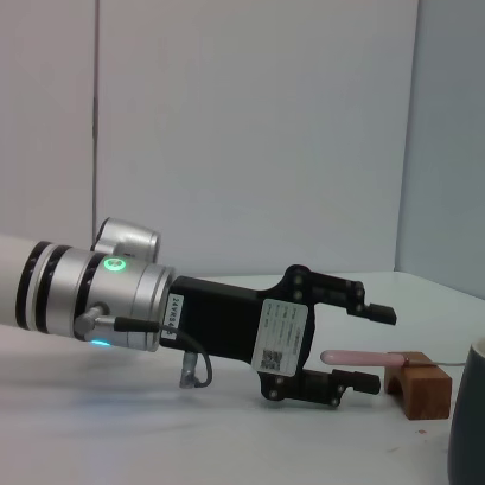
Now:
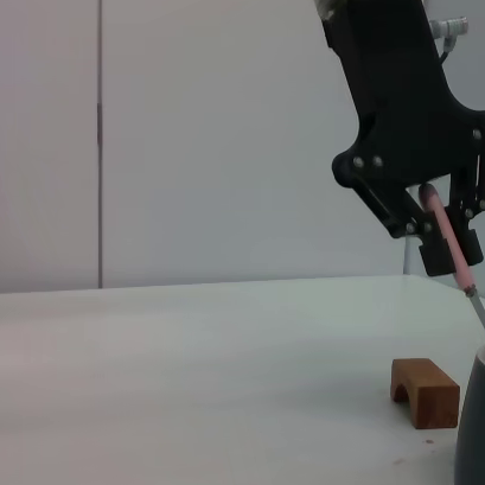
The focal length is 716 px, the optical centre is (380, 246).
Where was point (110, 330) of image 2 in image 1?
hidden
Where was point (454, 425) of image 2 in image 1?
[446, 416]
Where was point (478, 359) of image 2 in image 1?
[473, 350]
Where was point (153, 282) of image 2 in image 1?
hidden
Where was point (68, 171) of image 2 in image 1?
[64, 164]
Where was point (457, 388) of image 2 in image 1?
[449, 380]
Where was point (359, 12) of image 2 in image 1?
moved
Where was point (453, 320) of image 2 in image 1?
[444, 317]
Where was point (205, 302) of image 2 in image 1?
hidden
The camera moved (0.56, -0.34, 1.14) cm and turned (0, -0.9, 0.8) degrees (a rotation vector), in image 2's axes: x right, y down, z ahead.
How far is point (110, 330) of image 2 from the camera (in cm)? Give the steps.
In image 1: hidden, so can't triangulate
Estimated depth ≈ 64.9 cm
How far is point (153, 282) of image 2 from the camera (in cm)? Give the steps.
In image 1: hidden, so can't triangulate
Estimated depth ≈ 86.5 cm
